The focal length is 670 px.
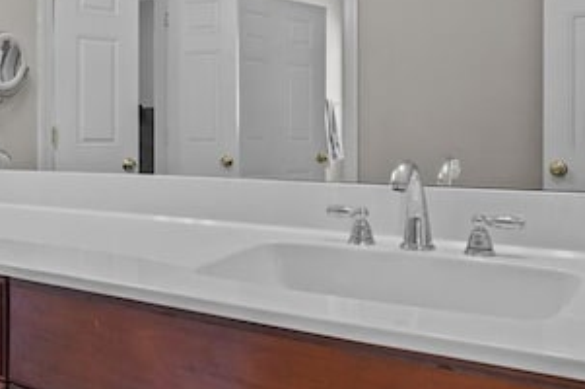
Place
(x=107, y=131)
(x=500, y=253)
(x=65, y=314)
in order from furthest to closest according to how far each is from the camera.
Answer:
1. (x=107, y=131)
2. (x=500, y=253)
3. (x=65, y=314)

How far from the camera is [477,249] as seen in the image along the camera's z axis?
109cm

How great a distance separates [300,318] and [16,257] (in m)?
0.49

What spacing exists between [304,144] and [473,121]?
0.34 m

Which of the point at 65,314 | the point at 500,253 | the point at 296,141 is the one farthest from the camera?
the point at 296,141

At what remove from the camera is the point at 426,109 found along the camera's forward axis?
1.25m

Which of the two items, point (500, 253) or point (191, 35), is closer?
point (500, 253)

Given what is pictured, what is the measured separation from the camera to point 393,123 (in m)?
1.29

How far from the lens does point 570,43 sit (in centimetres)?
113

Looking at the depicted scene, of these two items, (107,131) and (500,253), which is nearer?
(500,253)

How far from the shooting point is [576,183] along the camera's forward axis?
1.14 meters

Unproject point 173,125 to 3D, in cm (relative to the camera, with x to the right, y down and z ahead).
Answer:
(-28, -16, 153)

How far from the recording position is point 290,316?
2.29 feet

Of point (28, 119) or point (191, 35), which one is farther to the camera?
point (28, 119)

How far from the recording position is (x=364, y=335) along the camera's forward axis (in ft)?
2.17

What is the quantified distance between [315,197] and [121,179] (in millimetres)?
539

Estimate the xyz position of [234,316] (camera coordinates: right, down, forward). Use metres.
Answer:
(-0.06, 0.13, 0.74)

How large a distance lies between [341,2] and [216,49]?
315mm

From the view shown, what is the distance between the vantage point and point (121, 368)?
2.73 ft

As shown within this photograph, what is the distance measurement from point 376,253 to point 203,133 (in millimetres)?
566

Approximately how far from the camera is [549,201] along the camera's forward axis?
3.72ft

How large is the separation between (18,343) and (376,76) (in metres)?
0.78

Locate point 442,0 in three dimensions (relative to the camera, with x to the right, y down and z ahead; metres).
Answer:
(0.27, -0.35, 1.22)
